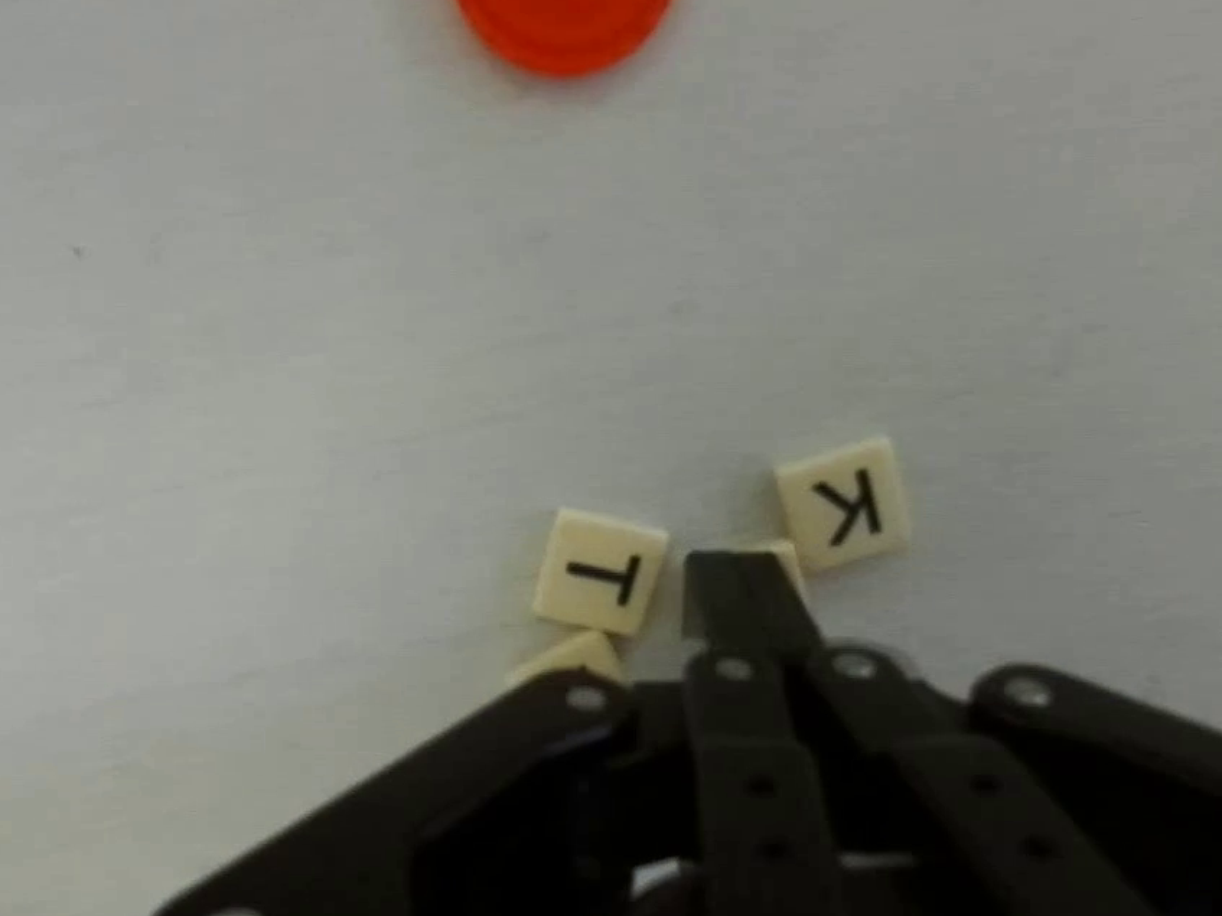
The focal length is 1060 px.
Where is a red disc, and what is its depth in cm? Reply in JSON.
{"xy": [566, 16], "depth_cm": 15.0}
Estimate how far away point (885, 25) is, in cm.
15.3
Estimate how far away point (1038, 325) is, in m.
0.168
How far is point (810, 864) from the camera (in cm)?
8.7
